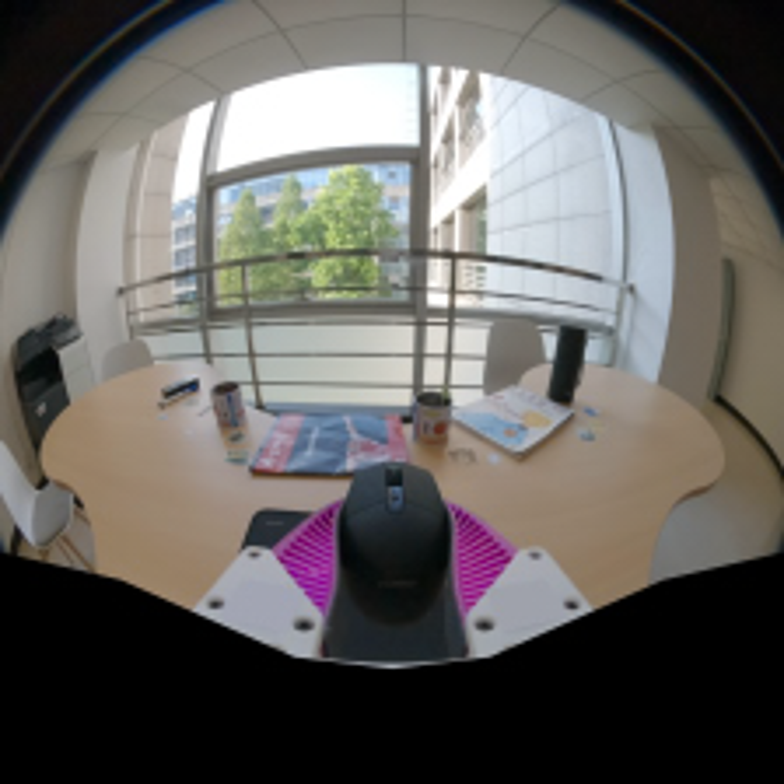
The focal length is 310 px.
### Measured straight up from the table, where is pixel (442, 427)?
4.0 centimeters

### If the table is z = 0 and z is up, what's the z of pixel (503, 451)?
0.0 centimeters

